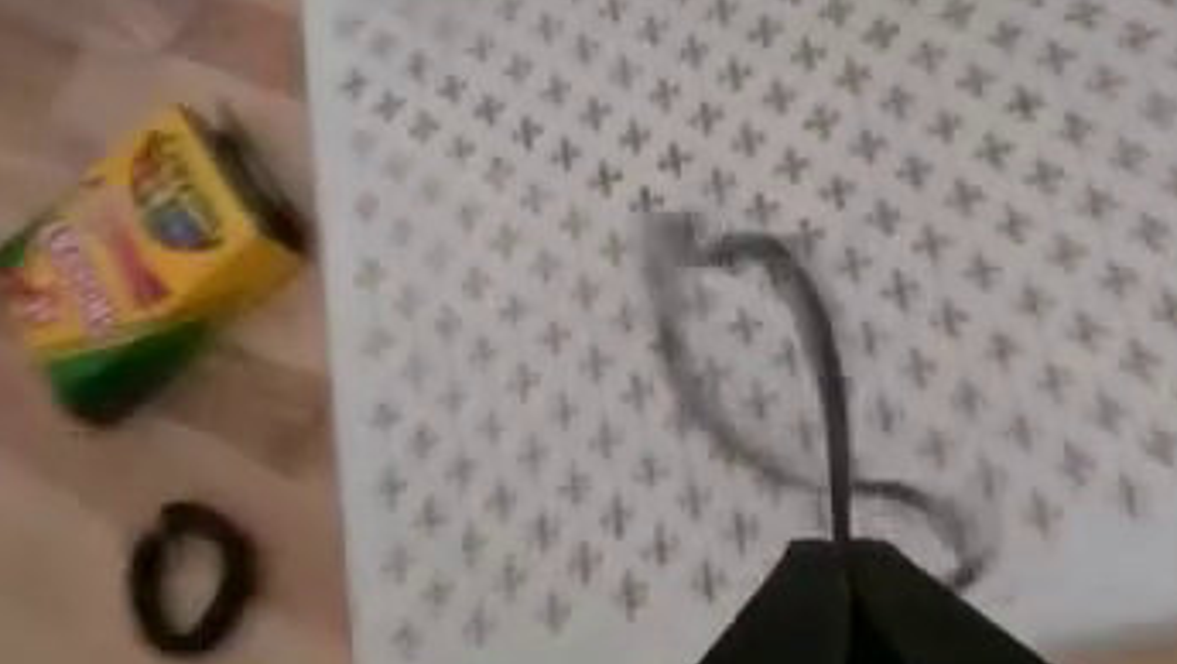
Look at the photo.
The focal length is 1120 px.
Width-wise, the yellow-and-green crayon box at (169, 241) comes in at 107 mm.
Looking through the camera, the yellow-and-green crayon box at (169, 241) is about 399 mm away.
